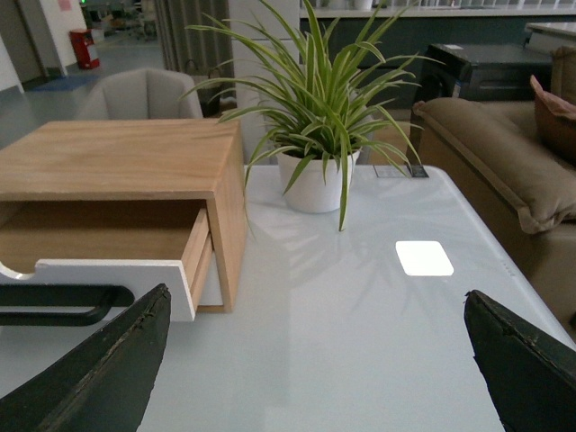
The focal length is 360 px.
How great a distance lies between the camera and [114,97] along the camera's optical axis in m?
1.210

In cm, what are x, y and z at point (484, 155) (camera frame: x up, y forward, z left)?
(22.6, 123.6, -68.2)

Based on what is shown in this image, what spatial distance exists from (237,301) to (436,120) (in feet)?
4.643

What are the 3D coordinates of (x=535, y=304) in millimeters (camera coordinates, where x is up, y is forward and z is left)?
(-131, 551, -383)

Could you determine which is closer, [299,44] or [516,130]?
[299,44]

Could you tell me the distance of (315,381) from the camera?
44.5 cm

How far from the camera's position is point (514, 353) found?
0.080 metres

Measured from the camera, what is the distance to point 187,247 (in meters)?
0.372

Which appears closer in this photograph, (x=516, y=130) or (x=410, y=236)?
(x=410, y=236)

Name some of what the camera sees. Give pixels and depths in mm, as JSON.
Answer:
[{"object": "drawer", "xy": [109, 271], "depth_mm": 332}, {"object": "brown sofa", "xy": [504, 172], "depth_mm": 1119}]

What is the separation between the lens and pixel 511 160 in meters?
1.126

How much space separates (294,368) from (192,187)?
26.2cm

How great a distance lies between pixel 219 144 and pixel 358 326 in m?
0.335

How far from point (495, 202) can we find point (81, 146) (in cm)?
115.2

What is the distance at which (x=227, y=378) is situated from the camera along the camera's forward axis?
1.467ft

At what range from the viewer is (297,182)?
712mm

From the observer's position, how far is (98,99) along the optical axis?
3.872 ft

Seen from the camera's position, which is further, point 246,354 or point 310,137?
point 310,137
